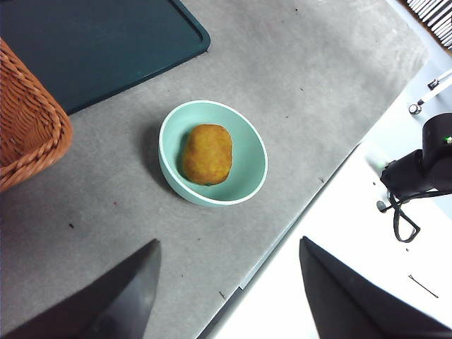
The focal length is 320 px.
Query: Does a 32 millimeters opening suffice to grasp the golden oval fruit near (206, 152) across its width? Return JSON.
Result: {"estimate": false}
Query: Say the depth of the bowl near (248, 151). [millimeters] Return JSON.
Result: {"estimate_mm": 376}
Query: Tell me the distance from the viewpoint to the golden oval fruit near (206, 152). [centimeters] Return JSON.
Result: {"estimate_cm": 33.6}
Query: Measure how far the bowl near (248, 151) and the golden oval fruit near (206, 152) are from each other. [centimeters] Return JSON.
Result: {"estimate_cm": 6.2}
